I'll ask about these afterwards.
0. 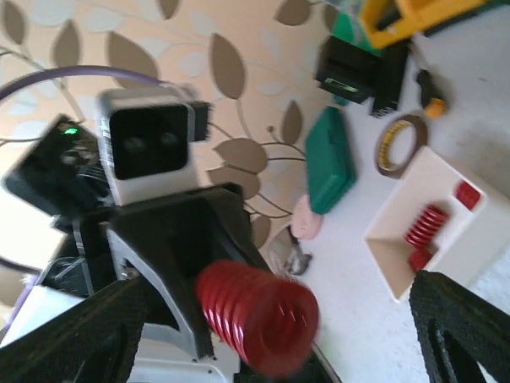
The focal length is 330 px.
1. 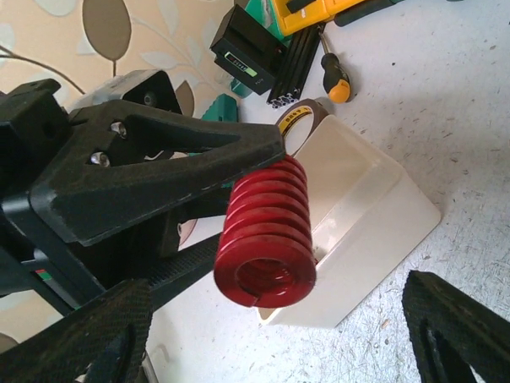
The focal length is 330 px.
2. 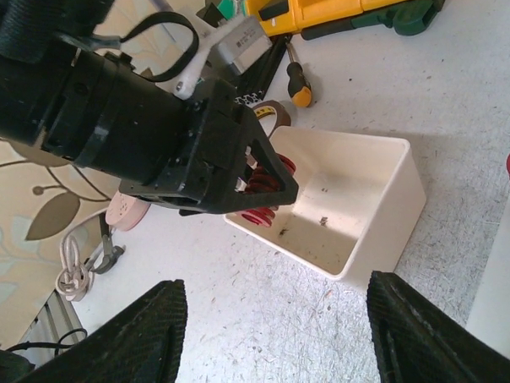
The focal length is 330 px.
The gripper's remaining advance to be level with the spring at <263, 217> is 127 mm.
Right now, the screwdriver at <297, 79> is 390 mm from the gripper tips.
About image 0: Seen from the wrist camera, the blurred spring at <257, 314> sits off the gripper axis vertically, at 2 mm down.
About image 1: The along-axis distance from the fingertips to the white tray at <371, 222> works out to 107 mm.
